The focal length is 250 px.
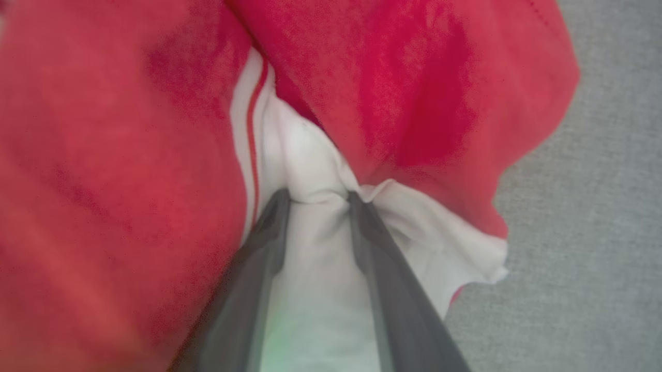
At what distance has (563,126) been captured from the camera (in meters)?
0.074

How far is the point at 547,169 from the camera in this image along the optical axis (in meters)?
0.076

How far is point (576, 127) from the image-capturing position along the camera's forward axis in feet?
0.242

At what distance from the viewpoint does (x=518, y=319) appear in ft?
0.290

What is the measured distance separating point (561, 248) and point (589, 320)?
0.121 ft

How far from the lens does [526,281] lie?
8.5cm

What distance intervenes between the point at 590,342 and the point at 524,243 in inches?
2.31

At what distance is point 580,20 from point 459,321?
4.06 inches

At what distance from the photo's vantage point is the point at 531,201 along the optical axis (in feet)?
0.257

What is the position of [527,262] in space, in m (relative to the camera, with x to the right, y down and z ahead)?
(0.067, 0.029, 0.083)

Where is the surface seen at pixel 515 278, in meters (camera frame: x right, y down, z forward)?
(0.064, 0.035, 0.085)

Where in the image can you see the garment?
(413, 77)

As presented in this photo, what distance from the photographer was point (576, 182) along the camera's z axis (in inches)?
3.04

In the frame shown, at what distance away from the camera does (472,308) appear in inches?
3.46
